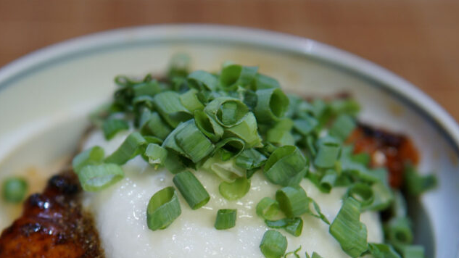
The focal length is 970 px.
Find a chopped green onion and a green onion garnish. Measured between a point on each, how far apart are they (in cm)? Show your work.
Chopped green onion: at (350, 228), depth ≈ 23.5 cm
Green onion garnish: at (246, 146), depth ≈ 23.4 cm
Offset across the image ≈ 3.2 cm
Depth offset = 23.5 − 23.4 = 0.1 cm
Distance = √(offset across the image² + depth offset²) = √(3.2² + 0.1²) = 3.2 cm
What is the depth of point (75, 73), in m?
0.29
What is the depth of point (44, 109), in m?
0.29
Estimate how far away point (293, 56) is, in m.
0.29
